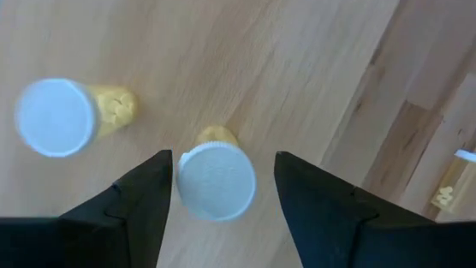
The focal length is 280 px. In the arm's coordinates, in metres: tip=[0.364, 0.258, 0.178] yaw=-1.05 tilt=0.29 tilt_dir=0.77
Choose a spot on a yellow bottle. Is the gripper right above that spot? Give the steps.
Yellow bottle: pixel (215, 177)
Where the gripper would land: (229, 164)
Error right in the picture ≈ -0.005 m
Error up in the picture ≈ 0.001 m
Picture right, in the arm's axes = (cos(yaw), sin(yaw)) = (cos(-1.05), sin(-1.05)) = (0.498, -0.867)
Picture up, in the arm's axes = (-sin(yaw), cos(yaw)) = (0.867, 0.498)
Move = error right × picture right + error up × picture up = -0.005 × (0.498, -0.867) + 0.001 × (0.867, 0.498) = (-0.002, 0.005) m
Goal = tip + move = (0.364, 0.258) + (-0.002, 0.005) = (0.362, 0.263) m
Length of the move = √((-0.002)² + 0.005²) = 0.005 m
Lined up (within 0.02 m)? 0.005 < 0.02, so yes
